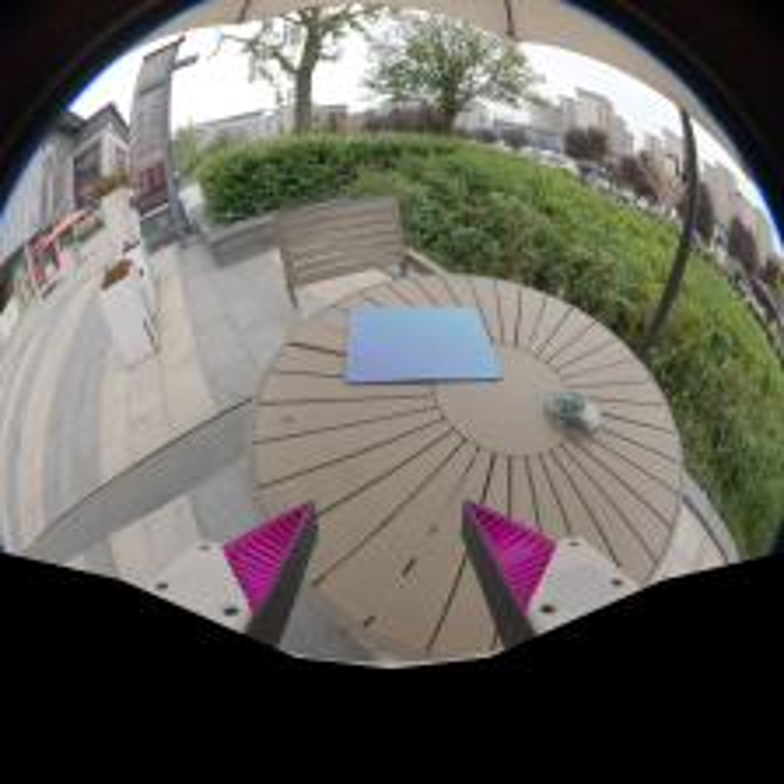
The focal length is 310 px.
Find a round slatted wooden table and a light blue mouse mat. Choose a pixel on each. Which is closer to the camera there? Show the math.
Round slatted wooden table: at (386, 474), depth ~ 38.5 cm
Light blue mouse mat: at (425, 341), depth ~ 55.6 cm
Depths: 38.5 < 55.6
Answer: round slatted wooden table
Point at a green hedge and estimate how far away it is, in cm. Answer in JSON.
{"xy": [526, 211], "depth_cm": 170.6}
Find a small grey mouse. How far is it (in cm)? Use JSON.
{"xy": [575, 414], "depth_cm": 41.2}
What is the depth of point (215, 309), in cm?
200.8
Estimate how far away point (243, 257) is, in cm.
255.7
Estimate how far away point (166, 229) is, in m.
3.133
